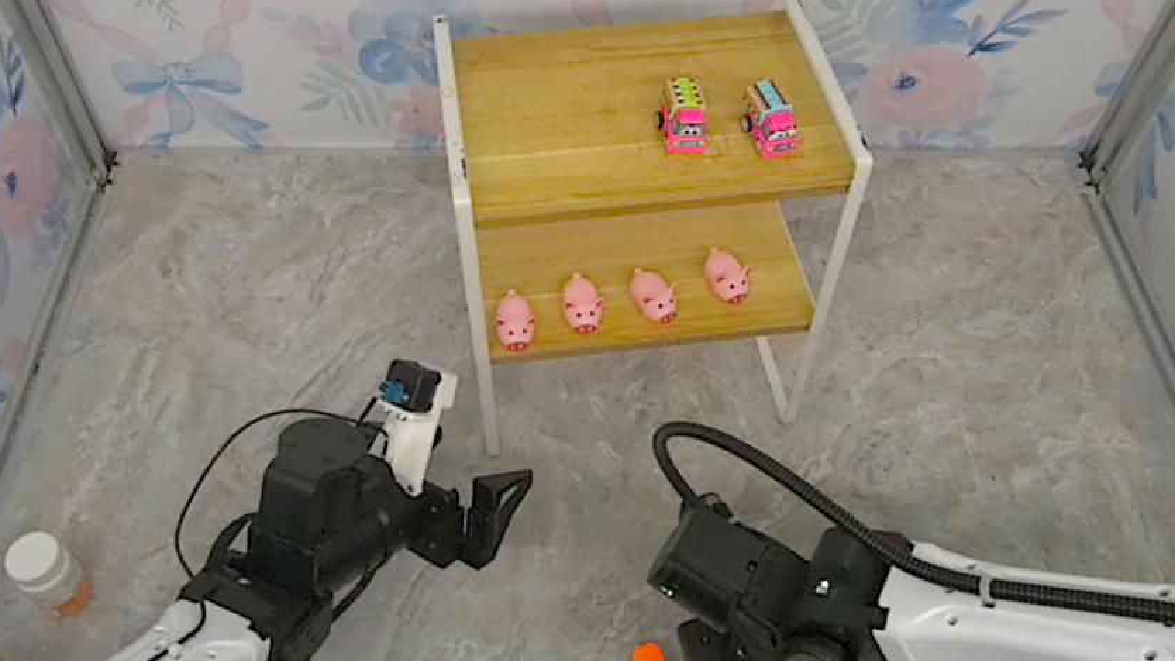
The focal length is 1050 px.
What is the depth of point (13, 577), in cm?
83.5
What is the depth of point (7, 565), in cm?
83.4
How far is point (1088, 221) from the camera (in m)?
1.186
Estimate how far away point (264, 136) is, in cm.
125.2
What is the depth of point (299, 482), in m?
0.649
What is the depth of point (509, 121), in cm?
78.4
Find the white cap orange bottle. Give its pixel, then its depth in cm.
(35, 563), 83.8 cm
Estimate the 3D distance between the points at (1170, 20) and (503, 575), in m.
0.877
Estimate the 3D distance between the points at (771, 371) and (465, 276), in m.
0.407
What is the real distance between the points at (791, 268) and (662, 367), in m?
0.189
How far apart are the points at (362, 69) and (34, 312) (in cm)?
44.6
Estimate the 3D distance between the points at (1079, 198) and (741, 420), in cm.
51.8
